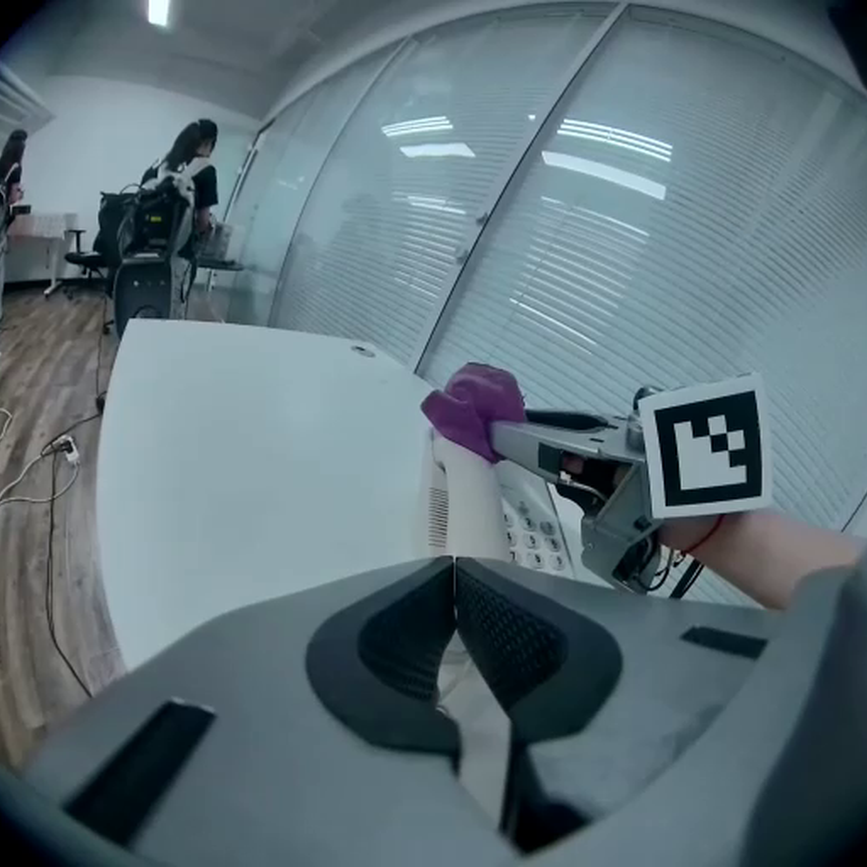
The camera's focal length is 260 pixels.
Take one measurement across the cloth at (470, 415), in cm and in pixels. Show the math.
Actual size ≈ 8.4 cm
Endpoints: (453, 442), (501, 370)
Size in pixels = √((501 − 453)² + (442 − 370)²) = 87 px
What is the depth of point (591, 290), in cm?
46.3
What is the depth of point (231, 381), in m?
0.304
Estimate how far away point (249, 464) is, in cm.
22.0
